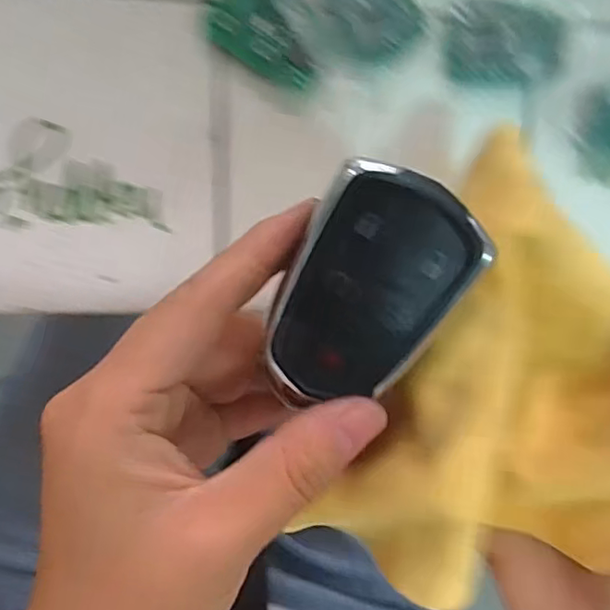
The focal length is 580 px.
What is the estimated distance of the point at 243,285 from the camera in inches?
5.47

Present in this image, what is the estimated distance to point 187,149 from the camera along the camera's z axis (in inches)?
7.73

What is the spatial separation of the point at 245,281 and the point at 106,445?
0.161 ft

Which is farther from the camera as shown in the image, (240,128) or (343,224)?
(240,128)

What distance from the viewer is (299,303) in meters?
0.14

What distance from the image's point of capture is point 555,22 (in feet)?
0.71

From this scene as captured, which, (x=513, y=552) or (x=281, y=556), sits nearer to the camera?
(x=513, y=552)

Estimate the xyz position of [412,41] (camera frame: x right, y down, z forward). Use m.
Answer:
(0.037, -0.091, 0.206)

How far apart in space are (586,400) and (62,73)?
19.1 cm

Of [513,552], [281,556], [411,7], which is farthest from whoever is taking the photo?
[281,556]

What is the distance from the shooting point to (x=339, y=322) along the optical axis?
0.467 ft

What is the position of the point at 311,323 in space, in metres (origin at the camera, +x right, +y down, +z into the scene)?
(0.001, 0.005, 0.143)

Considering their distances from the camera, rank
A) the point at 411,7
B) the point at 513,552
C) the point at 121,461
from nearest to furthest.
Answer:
the point at 121,461, the point at 513,552, the point at 411,7

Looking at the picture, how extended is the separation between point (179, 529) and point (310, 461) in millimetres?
34

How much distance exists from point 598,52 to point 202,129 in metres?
0.14

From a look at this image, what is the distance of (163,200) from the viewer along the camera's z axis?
0.639 ft

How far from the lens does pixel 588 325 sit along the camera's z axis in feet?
0.51

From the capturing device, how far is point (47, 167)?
0.19 metres

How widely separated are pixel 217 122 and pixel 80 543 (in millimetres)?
137

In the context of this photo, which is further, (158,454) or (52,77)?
(52,77)

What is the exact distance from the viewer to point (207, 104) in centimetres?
19.7

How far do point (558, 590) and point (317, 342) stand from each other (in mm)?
109

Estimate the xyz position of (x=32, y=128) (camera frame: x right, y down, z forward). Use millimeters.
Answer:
(-88, -57, 186)
